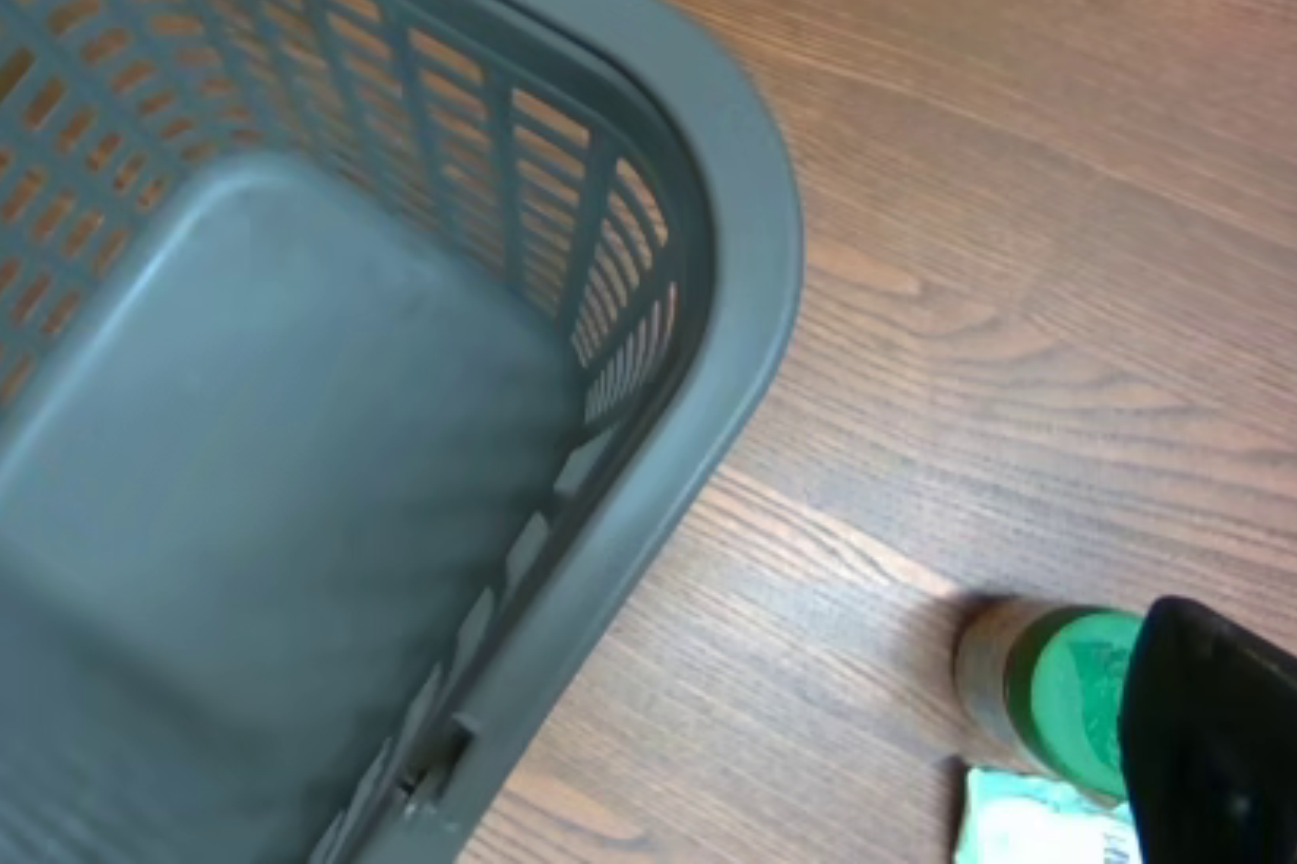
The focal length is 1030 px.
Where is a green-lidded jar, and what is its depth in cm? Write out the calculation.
Pixel: (1042, 659)
Opposite edges: (1037, 763), (1051, 605)
Size in the image = sqrt((1051 - 1037)^2 + (763 - 605)^2) = 159 px
Physical size: about 5.8 cm
Depth = focal length * physical size / size in the image = 1030 * 5.8 / 159 = 37.6 cm
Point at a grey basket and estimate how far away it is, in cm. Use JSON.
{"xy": [147, 232], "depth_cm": 50.3}
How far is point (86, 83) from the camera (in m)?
0.410
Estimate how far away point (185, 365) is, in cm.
49.5
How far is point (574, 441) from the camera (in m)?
0.465
